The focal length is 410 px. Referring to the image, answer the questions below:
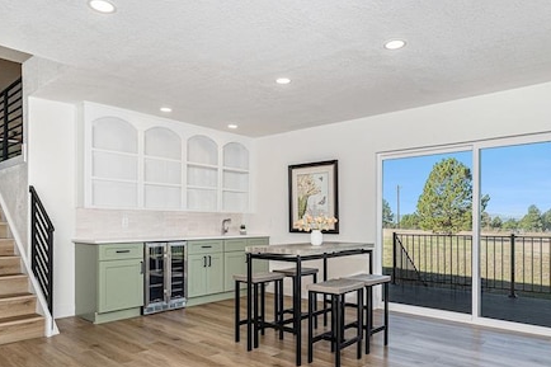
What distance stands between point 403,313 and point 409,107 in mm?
2527

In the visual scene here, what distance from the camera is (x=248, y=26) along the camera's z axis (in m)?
2.99

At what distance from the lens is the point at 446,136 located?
4860 millimetres

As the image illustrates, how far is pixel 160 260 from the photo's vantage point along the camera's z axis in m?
5.20

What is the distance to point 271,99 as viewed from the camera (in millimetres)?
4799

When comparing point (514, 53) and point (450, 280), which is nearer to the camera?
point (514, 53)

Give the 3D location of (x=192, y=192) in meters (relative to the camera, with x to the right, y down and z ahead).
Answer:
(-1.26, 0.15, 6.30)

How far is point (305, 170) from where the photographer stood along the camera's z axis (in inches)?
245

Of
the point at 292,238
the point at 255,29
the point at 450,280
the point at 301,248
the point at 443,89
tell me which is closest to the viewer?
the point at 255,29

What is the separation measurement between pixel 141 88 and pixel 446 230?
12.5 ft

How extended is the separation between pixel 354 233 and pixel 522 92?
2.53 metres

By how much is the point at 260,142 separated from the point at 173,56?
3.55m

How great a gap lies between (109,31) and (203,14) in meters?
0.77

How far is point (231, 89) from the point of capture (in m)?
4.44

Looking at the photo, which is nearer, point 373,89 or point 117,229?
point 373,89

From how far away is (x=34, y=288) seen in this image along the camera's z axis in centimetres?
440

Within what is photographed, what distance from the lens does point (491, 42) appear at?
324cm

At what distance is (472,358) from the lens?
3338 millimetres

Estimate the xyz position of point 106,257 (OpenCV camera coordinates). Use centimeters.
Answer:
(-192, 84, 465)

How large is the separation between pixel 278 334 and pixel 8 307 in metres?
2.77

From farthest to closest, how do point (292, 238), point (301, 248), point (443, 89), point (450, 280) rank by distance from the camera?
1. point (292, 238)
2. point (450, 280)
3. point (443, 89)
4. point (301, 248)

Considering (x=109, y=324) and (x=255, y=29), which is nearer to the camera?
(x=255, y=29)

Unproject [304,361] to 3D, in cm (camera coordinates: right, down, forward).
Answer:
(24, 149, 335)
